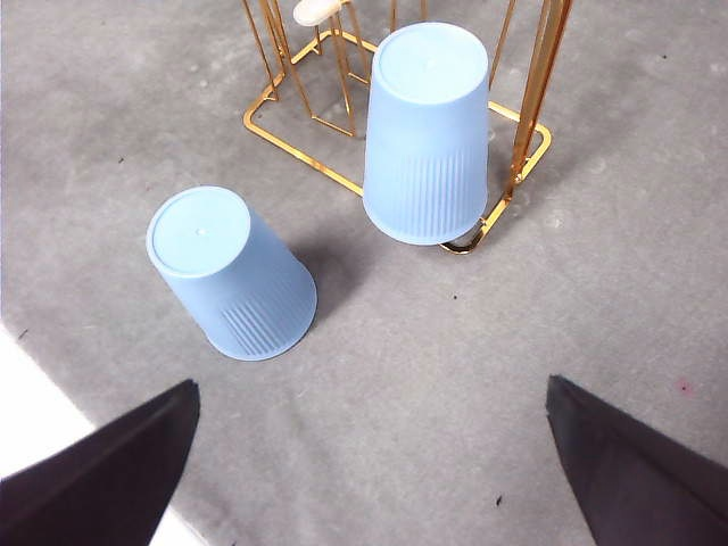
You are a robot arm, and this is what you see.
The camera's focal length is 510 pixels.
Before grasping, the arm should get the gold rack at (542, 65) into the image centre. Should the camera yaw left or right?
right
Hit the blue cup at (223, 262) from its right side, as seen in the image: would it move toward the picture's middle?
no
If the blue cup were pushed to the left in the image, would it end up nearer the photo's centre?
no
